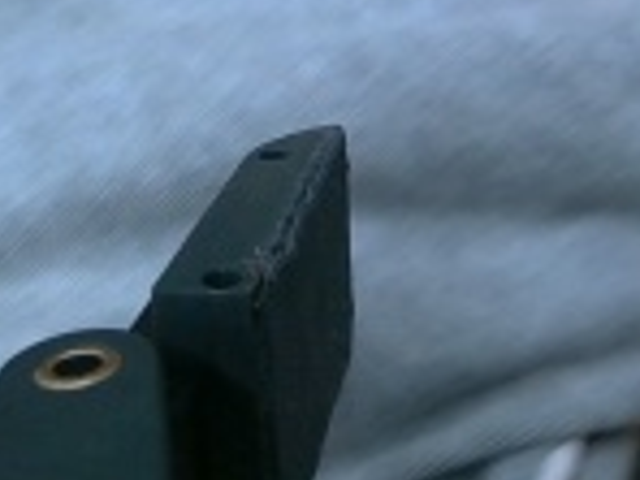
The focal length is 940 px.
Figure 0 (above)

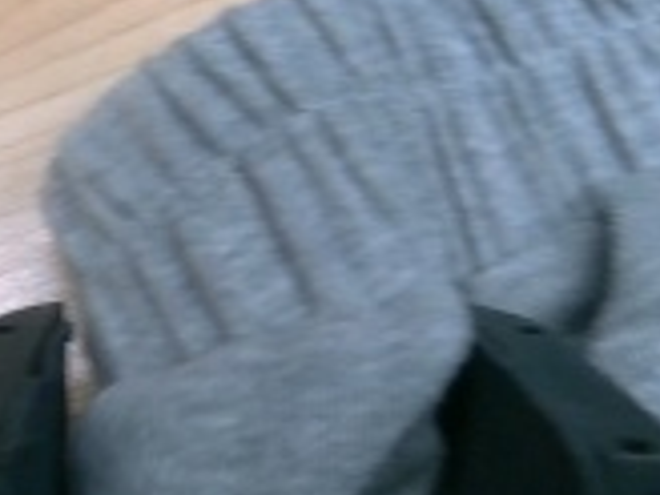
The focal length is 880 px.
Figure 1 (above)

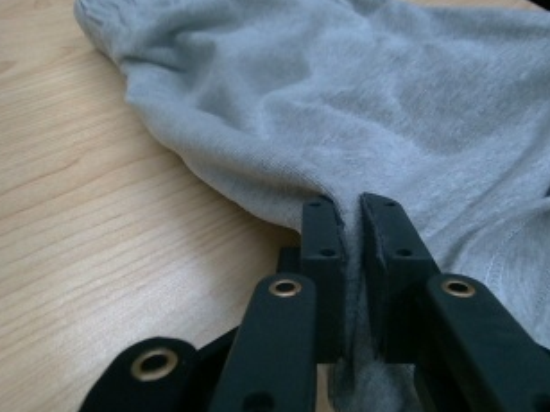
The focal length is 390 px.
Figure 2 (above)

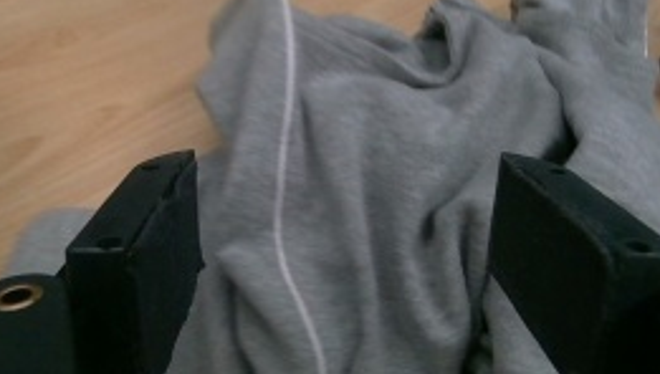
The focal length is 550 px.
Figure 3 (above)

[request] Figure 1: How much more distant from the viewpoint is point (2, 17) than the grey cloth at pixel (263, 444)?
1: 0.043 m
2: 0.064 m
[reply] 1
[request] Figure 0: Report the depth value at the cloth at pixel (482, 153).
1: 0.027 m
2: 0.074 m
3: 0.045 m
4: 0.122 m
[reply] 4
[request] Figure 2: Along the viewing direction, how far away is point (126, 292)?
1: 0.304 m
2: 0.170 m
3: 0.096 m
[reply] 2
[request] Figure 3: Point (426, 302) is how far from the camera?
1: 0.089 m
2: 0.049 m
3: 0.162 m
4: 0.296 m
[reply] 3
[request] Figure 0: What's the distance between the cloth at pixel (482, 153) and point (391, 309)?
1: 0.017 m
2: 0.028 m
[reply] 2
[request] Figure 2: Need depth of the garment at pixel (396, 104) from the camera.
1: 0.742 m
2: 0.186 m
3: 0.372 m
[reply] 2
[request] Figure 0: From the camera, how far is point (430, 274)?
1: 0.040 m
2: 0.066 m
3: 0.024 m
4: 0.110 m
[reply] 4
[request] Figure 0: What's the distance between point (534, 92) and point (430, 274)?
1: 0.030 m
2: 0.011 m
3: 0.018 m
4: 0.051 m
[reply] 1
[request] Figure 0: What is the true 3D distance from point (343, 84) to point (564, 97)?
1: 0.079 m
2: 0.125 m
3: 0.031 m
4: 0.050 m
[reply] 3
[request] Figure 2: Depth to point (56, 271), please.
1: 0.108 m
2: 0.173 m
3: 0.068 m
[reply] 2
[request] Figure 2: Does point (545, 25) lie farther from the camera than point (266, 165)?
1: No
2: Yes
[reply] 2
